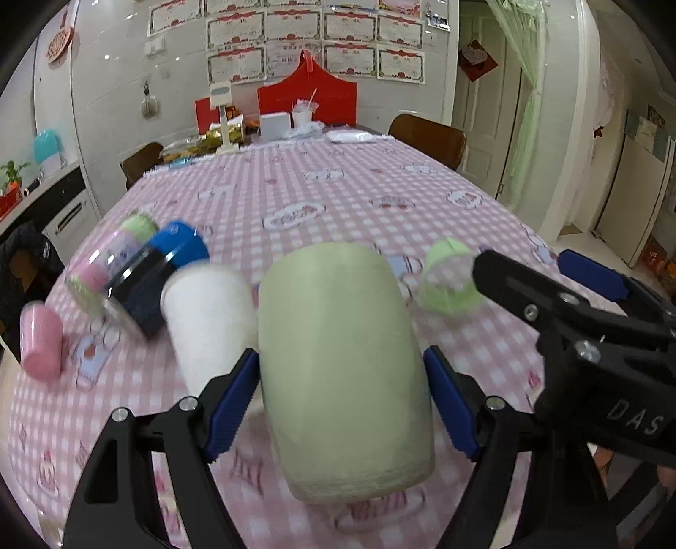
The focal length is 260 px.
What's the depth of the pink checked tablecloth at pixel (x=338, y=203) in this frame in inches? 15.0
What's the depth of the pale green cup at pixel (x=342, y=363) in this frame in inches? 3.3
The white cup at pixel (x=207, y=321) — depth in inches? 5.4
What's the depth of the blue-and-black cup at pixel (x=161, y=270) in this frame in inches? 7.3
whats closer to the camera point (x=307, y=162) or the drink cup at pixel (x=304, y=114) point (x=307, y=162)
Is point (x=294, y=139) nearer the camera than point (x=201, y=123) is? Yes
